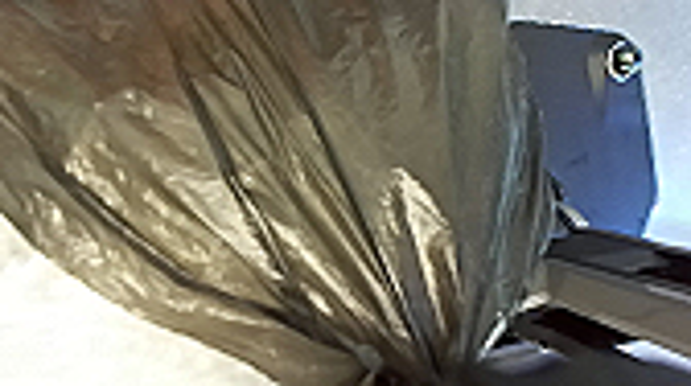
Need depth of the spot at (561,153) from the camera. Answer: 51.9 centimeters or so.
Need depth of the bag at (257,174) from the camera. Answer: 13.7 centimeters or so.
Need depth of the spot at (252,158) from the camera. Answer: 13.8 centimeters or so.
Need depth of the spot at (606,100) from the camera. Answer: 54.6 centimeters or so.
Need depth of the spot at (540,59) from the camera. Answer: 52.2 centimeters or so.
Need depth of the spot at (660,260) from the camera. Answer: 27.8 centimeters or so.
